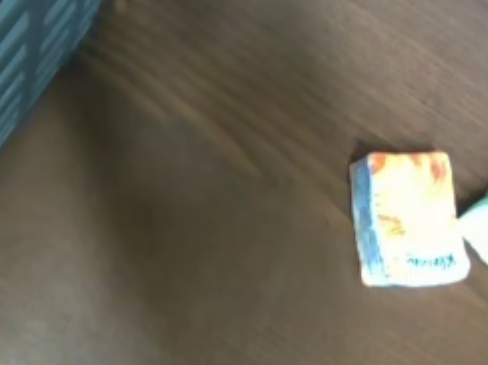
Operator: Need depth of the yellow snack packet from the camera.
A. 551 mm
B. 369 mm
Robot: B
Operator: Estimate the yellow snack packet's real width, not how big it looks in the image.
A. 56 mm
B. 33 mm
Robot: A
